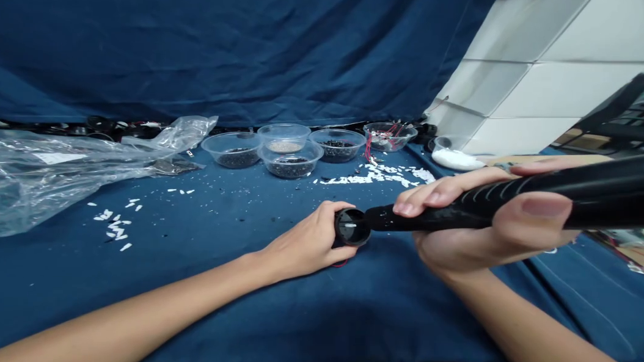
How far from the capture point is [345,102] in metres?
0.549

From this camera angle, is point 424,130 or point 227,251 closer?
point 227,251

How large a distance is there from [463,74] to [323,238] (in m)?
0.639

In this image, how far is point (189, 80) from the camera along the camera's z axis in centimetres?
45.0

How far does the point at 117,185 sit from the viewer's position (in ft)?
1.147

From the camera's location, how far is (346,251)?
0.758 ft

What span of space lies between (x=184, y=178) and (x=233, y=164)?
110 millimetres

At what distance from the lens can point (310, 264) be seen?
20.9cm

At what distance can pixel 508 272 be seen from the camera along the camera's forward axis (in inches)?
10.76

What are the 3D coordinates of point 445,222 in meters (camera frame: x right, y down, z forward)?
(0.087, 0.040, 0.148)

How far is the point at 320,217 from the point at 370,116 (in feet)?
1.646

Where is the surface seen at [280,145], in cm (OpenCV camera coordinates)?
(-12.0, -13.5, 54.5)

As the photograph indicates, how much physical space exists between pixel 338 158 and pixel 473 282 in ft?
1.212

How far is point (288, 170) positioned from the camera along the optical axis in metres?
0.427

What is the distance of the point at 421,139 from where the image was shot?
0.605m

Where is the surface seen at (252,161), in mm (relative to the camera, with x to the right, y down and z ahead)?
(-169, -64, 450)

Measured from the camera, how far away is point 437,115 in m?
0.631

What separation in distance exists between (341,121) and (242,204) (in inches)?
17.19

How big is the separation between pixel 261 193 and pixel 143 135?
0.410 m
